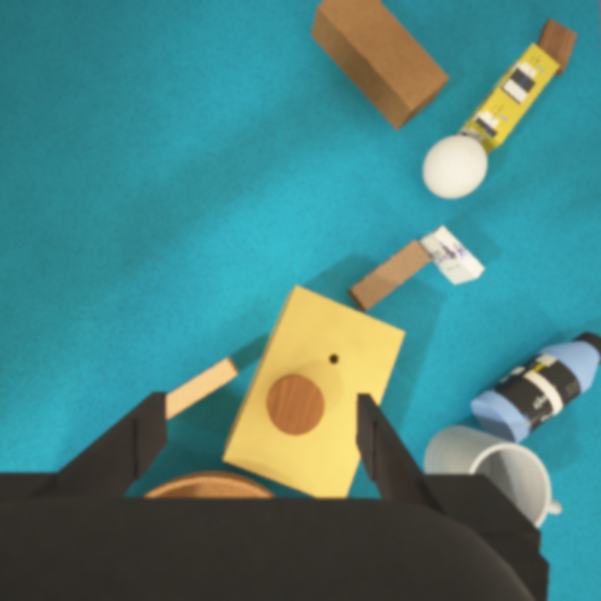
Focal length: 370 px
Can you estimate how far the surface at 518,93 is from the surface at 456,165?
~11.5 cm
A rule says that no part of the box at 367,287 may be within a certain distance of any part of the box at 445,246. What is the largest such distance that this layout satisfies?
~0.5 cm
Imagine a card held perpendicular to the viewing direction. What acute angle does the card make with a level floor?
~11 degrees
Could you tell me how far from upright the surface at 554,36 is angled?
~90 degrees
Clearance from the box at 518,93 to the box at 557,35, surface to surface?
~3.0 cm
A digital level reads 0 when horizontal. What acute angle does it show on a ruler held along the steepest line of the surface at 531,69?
~0 degrees
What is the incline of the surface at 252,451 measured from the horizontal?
~0 degrees
